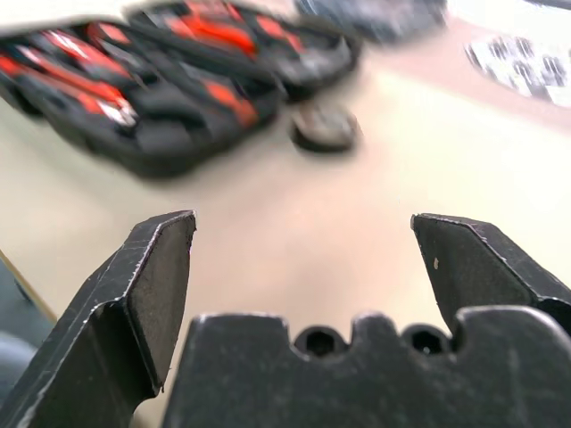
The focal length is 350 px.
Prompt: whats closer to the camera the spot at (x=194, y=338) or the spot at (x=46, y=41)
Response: The spot at (x=194, y=338).

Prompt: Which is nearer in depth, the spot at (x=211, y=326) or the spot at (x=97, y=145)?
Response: The spot at (x=211, y=326).

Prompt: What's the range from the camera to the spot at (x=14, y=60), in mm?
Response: 289 mm.

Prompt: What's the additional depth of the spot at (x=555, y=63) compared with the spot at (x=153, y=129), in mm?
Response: 229 mm.

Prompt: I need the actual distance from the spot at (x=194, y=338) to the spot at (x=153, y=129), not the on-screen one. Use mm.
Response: 219 mm.

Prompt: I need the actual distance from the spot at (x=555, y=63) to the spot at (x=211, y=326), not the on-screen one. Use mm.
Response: 605 mm.

